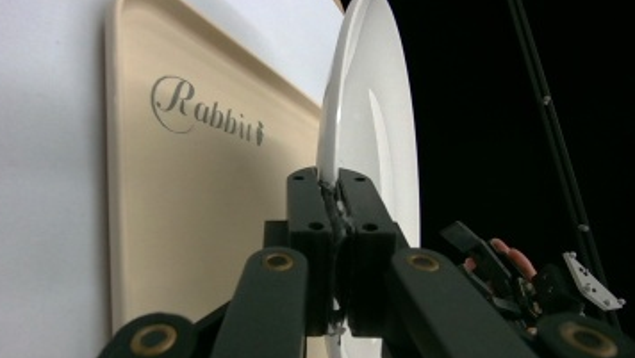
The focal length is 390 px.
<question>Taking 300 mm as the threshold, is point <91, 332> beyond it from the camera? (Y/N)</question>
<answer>N</answer>
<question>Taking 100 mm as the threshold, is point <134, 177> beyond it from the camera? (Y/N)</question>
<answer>Y</answer>
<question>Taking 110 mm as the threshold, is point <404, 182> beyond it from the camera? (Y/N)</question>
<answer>Y</answer>
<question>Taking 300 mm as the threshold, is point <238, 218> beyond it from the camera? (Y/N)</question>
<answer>N</answer>
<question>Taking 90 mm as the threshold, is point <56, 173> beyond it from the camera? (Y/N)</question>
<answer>Y</answer>
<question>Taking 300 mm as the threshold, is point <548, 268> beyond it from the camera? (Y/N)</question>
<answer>Y</answer>
